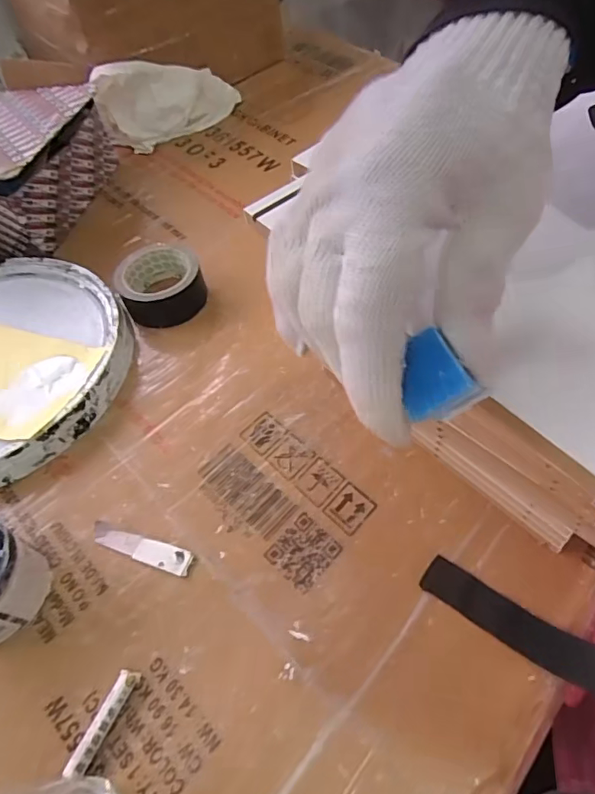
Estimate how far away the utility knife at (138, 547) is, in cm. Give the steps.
Opposite edges: (95, 532), (192, 566)
Actual span across the line of sight ~ 9.1 cm
Span in pixels = sqrt((192 - 95)**2 + (566 - 532)**2) = 103 px
Focal length ~ 500 px
Depth = focal length * actual span / span in pixels = 500 * 9.1 / 103 = 44.2 cm
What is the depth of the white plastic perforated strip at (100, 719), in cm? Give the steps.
Opposite edges: (132, 671), (71, 778)
Actual span across the line of sight ~ 8.9 cm
Span in pixels = sqrt((132 - 71)**2 + (778 - 671)**2) = 123 px
Depth = focal length * actual span / span in pixels = 500 * 8.9 / 123 = 36.2 cm
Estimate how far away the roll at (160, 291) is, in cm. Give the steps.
Opposite edges: (114, 286), (207, 286)
Actual span across the line of sight ~ 11.3 cm
Span in pixels = 207 - 114 = 93 px
Depth = focal length * actual span / span in pixels = 500 * 11.3 / 93 = 60.8 cm
